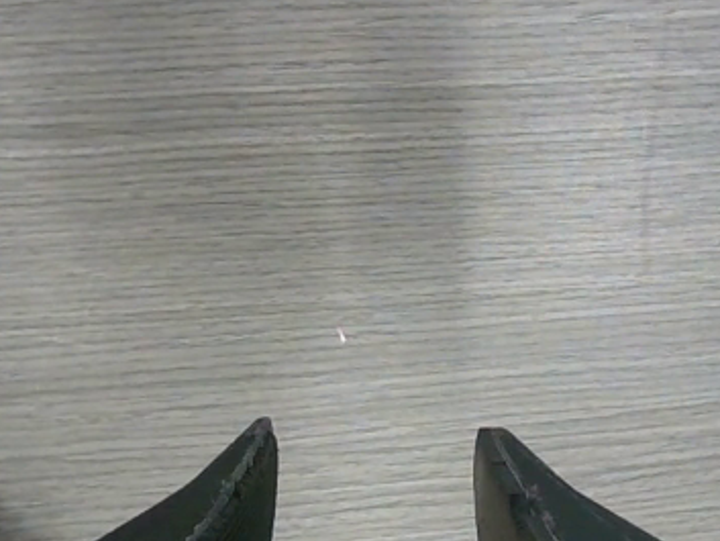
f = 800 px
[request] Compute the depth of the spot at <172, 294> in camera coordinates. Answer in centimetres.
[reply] Roughly 20.0 centimetres.
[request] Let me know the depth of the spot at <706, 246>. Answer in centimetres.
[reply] Roughly 20.5 centimetres.
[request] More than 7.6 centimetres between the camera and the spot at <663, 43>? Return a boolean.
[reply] True
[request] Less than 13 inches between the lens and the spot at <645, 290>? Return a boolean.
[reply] True
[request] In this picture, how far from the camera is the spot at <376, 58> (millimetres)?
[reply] Roughly 186 millimetres.
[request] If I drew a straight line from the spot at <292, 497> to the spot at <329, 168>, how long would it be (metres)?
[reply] Roughly 0.093 metres.
